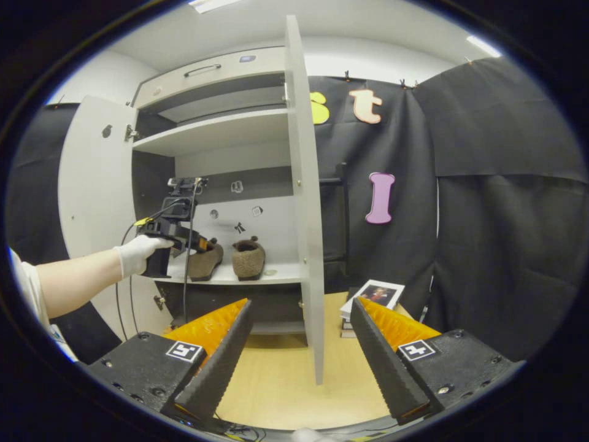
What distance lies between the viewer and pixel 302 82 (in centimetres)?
16.2

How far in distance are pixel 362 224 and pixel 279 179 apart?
1.745 feet

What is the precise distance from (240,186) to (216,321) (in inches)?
27.54

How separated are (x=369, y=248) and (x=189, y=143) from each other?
1.012 m

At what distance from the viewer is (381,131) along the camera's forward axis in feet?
3.083

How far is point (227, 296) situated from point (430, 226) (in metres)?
1.151

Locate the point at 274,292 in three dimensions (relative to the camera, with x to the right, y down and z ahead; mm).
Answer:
(-80, 322, 730)

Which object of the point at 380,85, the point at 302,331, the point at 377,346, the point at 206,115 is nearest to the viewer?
the point at 377,346

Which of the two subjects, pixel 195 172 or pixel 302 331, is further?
pixel 195 172

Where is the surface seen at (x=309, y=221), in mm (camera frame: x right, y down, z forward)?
(15, 1, 193)

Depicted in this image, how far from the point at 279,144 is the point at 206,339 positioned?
758 mm

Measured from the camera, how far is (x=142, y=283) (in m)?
0.410

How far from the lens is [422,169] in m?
0.936

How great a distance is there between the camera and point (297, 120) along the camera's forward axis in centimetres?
17.2

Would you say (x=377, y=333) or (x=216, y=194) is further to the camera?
(x=216, y=194)

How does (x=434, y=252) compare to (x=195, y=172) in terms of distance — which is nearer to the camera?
(x=195, y=172)

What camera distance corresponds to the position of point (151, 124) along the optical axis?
0.464m

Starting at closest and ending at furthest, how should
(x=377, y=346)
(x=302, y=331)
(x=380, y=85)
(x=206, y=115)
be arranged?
(x=377, y=346)
(x=302, y=331)
(x=206, y=115)
(x=380, y=85)

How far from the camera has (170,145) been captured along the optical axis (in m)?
0.502

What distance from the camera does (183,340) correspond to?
0.074 meters

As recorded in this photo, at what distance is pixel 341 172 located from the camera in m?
0.213

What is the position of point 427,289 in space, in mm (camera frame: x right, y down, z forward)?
(879, 509, 1003)

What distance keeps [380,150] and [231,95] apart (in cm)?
81.9
